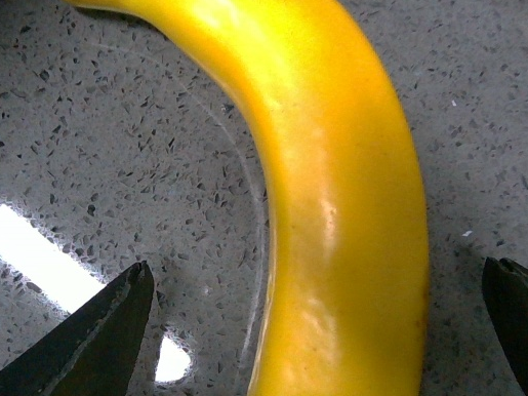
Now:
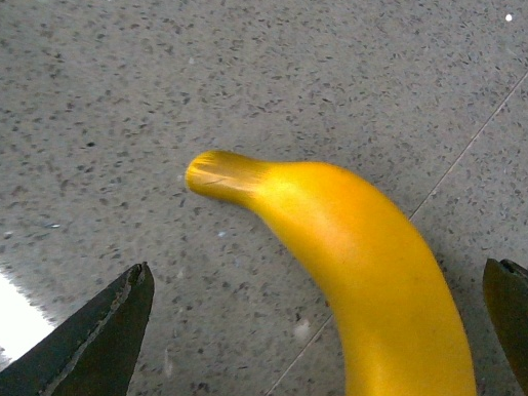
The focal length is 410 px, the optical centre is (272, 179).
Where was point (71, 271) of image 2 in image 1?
[404, 46]
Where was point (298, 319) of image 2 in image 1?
out of view
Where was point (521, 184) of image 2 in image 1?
out of view
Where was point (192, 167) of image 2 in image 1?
out of view
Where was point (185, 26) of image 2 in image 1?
out of view
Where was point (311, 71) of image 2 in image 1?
out of view
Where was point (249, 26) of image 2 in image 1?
out of view
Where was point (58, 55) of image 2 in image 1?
out of view
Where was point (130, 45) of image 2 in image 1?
out of view
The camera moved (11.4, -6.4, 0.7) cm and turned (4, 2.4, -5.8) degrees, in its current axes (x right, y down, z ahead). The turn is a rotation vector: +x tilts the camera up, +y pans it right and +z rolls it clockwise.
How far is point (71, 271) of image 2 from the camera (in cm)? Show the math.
Same point in image 1: (404, 46)
Lens distortion: small
Corrected for the turn = (404, 46) rotated by (-4, -2.4, 5.8) degrees = (394, 91)
Parallax in x = 394 - 71 = 323 px
Pixels from centre = 394 - 272 = 122 px
Depth = (focal length × move right - pixels from centre × move ahead) / parallax = (410 × 11.4 - 122 × 0.7) / 323 = (4674 - 85.4) / 323 = 4588.6 / 323 = 14.2 cm
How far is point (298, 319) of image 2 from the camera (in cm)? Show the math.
Same point in image 1: out of view, so can't triangulate
Depth by eye ≈ 14.9 cm
